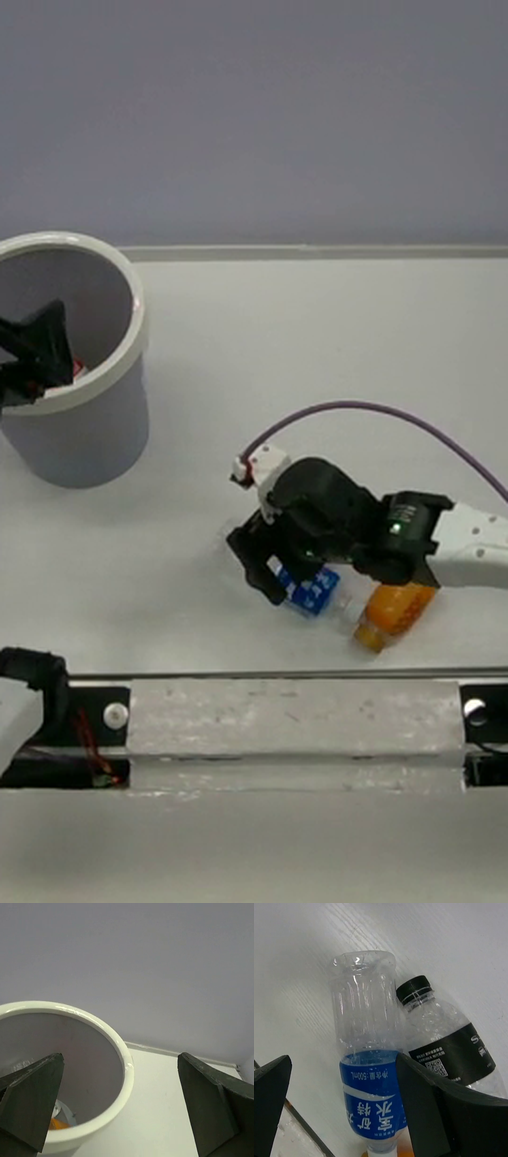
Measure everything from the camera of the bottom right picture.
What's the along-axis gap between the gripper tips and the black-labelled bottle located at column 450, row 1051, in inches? 0.5 inches
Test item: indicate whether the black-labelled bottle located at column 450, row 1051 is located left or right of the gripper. right
